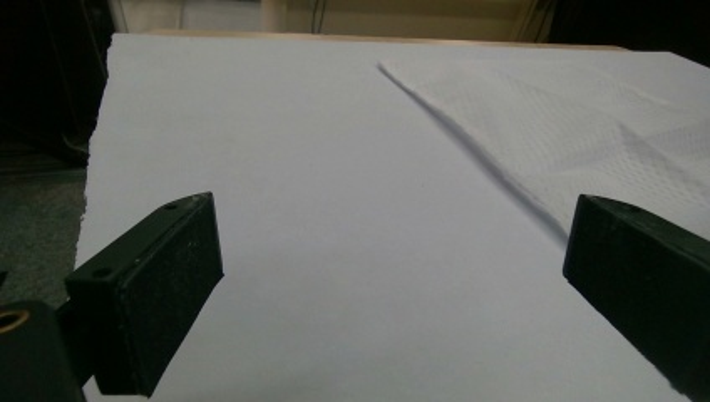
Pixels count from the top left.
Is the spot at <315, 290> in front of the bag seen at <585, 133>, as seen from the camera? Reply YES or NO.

YES

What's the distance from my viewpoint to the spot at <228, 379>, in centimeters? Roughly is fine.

14 centimeters

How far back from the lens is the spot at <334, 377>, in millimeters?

142 millimeters

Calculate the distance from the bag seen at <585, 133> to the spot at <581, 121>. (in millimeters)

26 millimeters

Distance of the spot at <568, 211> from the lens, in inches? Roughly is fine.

9 inches

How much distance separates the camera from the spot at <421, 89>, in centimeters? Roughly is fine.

35 centimeters

